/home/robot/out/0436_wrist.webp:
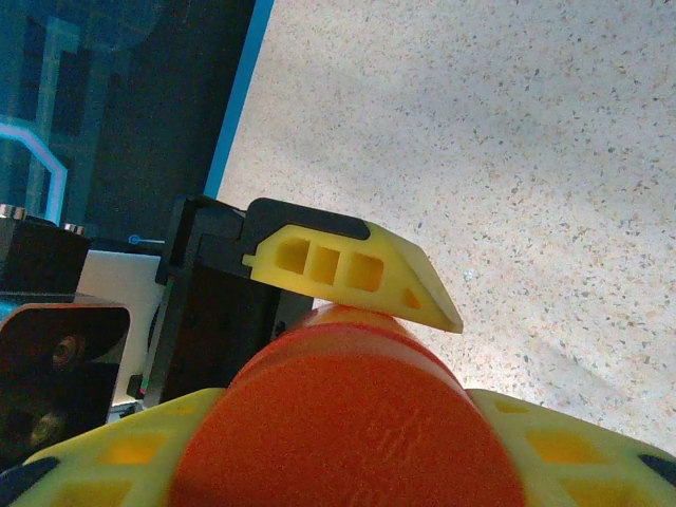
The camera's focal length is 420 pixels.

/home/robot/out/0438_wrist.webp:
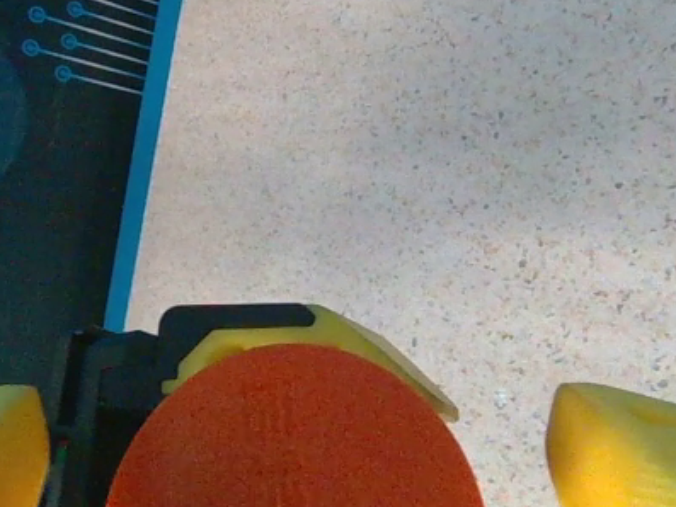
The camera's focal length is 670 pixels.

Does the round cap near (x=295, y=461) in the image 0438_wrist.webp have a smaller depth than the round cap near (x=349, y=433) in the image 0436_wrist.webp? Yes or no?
No.

